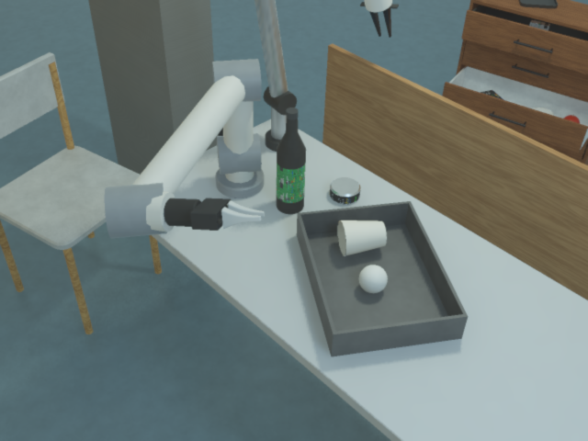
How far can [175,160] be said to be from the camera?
4.728 feet

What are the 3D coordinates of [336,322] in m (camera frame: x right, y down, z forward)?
(0.097, 0.231, 1.555)

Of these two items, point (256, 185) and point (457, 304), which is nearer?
point (457, 304)

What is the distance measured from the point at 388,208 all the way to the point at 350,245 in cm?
17.4

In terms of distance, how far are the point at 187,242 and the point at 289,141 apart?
14.37 inches

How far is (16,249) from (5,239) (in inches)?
14.71

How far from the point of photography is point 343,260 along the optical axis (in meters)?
1.707

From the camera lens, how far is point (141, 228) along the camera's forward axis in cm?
135.0

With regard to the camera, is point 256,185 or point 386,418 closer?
point 386,418

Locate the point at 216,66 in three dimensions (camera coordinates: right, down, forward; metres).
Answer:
(-0.187, -0.372, 1.652)

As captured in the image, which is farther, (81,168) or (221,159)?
(81,168)

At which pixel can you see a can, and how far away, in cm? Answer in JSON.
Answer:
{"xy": [344, 190], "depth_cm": 186.8}

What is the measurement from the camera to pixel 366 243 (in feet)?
5.503

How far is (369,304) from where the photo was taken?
1.597 meters

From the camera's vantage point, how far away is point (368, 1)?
1.980m

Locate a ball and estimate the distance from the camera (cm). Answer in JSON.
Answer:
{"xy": [373, 278], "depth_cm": 158.1}

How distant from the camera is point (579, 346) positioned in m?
1.519

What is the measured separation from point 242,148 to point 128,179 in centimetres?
83.3

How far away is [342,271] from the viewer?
167.8 centimetres
